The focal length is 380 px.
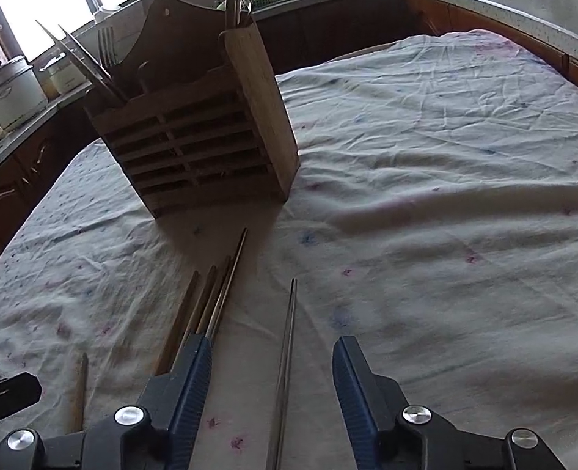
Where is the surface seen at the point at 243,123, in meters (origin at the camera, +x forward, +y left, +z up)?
(0.261, 0.032, 0.080)

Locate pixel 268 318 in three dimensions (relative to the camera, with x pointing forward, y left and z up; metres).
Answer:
(0.215, 0.012, -0.048)

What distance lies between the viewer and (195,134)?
0.28 metres

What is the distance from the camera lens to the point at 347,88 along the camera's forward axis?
0.44 metres

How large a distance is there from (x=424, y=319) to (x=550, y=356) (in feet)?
0.23

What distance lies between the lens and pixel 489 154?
0.867 ft

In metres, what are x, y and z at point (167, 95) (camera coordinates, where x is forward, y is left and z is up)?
(0.254, 0.088, 0.104)

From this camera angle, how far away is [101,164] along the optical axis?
0.54 m

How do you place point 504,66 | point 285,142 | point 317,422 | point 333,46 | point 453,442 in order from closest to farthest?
point 453,442 < point 317,422 < point 285,142 < point 504,66 < point 333,46

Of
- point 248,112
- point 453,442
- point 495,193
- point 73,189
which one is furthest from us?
point 73,189

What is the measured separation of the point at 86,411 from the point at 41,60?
7.965ft

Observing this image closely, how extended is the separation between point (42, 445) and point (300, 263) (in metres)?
0.19

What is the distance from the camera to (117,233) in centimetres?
35.0

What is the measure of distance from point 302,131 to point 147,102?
6.83 inches

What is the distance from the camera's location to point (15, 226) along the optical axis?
1063mm

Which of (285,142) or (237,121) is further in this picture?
(285,142)

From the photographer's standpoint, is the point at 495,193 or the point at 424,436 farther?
the point at 495,193

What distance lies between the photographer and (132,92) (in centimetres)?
29.9

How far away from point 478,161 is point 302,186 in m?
0.14

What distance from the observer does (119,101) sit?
0.29 metres

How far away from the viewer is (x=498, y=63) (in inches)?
15.34

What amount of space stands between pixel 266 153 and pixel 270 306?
0.12 meters

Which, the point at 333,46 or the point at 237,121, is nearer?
the point at 237,121
